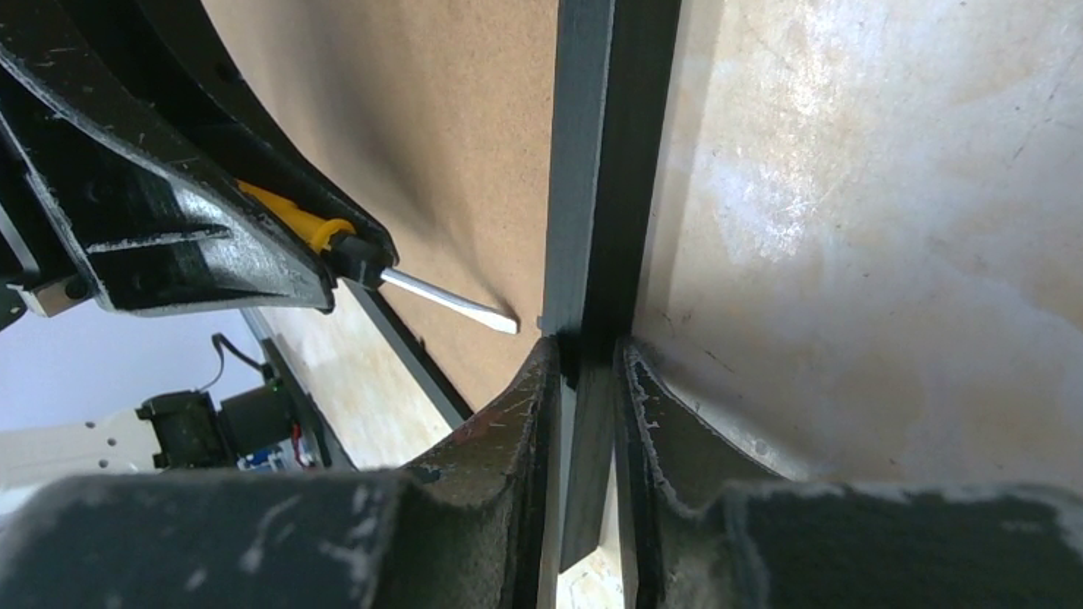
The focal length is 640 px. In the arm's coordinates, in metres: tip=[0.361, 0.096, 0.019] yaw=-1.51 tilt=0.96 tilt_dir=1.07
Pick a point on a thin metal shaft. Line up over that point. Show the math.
Thin metal shaft: at (479, 312)
Where the gripper would land: (594, 349)
Offset right in the picture: about -0.051 m
Offset up in the picture: about -0.010 m, ignoring height (the point only appears above the landing spot because of the viewpoint)
Picture right, in the arm's axes = (cos(yaw), sin(yaw)) = (cos(-1.51), sin(-1.51)) = (0.061, -0.998)
Picture up, in the arm's axes = (-sin(yaw), cos(yaw)) = (0.998, 0.061)
Move = offset right * picture right + offset up * picture up = -0.051 * (0.061, -0.998) + (-0.010) * (0.998, 0.061) = (-0.013, 0.050) m
Goal = tip + move = (0.361, 0.096) + (-0.013, 0.050) = (0.348, 0.146) m
Distance to move = sqrt((-0.013)^2 + 0.050^2) = 0.052 m
Lined up already (within 0.02 m)? 0.052 >= 0.02, so no
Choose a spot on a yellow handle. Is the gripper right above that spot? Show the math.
Yellow handle: at (315, 229)
Where the gripper would land: (594, 349)
Offset right in the picture: about -0.085 m
Offset up in the picture: about 0.013 m
Picture right, in the arm's axes = (cos(yaw), sin(yaw)) = (cos(-1.51), sin(-1.51)) = (0.061, -0.998)
Picture up, in the arm's axes = (-sin(yaw), cos(yaw)) = (0.998, 0.061)
Move = offset right * picture right + offset up * picture up = -0.085 * (0.061, -0.998) + 0.013 * (0.998, 0.061) = (0.008, 0.086) m
Goal = tip + move = (0.361, 0.096) + (0.008, 0.086) = (0.369, 0.182) m
Distance to move = sqrt(0.008^2 + 0.086^2) = 0.086 m
Lined up (within 0.02 m)? 0.086 >= 0.02, so no
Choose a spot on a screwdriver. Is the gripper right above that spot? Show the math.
Screwdriver: at (357, 261)
Where the gripper would land: (594, 349)
Offset right in the picture: about -0.075 m
Offset up in the picture: about 0.006 m
Picture right, in the arm's axes = (cos(yaw), sin(yaw)) = (cos(-1.51), sin(-1.51)) = (0.061, -0.998)
Picture up, in the arm's axes = (-sin(yaw), cos(yaw)) = (0.998, 0.061)
Move = offset right * picture right + offset up * picture up = -0.075 * (0.061, -0.998) + 0.006 * (0.998, 0.061) = (0.001, 0.075) m
Goal = tip + move = (0.361, 0.096) + (0.001, 0.075) = (0.362, 0.171) m
Distance to move = sqrt(0.001^2 + 0.075^2) = 0.075 m
Lined up (within 0.02 m)? 0.075 >= 0.02, so no
